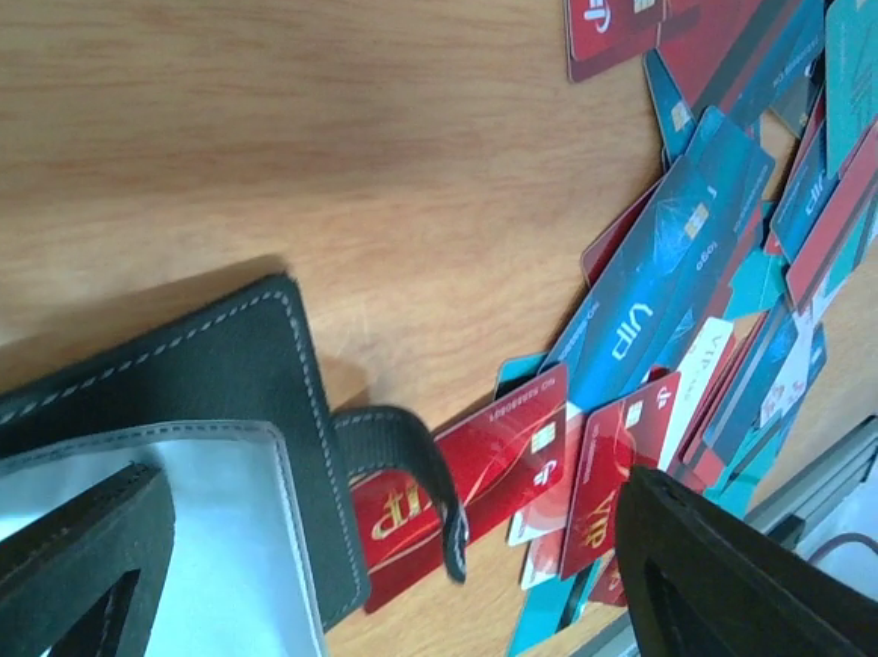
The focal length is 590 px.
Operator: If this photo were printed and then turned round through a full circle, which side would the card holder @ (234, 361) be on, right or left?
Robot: Left
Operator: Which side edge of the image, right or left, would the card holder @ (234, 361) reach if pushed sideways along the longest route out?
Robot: Right
